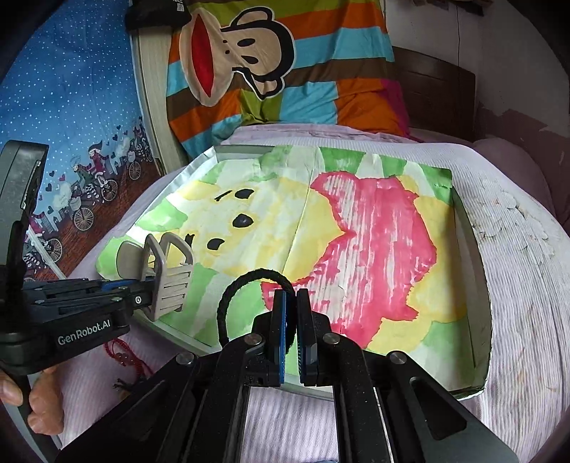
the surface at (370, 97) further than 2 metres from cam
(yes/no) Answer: no
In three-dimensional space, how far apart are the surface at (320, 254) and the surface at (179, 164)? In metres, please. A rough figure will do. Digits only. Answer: 1.30
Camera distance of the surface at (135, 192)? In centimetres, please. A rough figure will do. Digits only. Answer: 85
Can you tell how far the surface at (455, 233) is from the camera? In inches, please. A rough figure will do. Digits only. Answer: 8
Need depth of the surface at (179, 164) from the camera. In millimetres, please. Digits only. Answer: 1184
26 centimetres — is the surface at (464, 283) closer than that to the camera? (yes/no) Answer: yes
